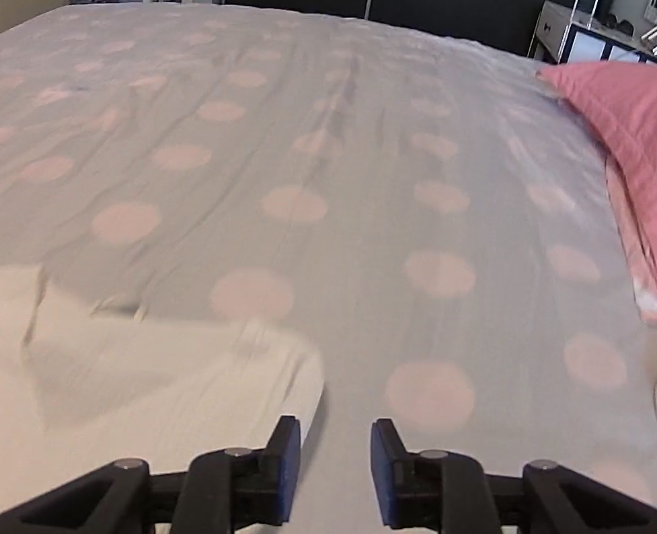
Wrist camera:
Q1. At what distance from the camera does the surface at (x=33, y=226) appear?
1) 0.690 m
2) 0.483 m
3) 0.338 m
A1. 2

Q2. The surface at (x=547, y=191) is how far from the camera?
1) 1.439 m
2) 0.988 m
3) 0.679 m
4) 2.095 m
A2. 3

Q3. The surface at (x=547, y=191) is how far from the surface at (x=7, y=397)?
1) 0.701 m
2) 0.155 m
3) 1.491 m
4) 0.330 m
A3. 1

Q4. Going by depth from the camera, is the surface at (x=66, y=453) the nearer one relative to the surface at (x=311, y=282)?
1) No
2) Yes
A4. 2

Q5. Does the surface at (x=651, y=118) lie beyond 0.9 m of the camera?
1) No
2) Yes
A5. 1

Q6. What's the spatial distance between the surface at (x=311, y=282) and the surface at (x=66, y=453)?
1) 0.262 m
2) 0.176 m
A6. 1

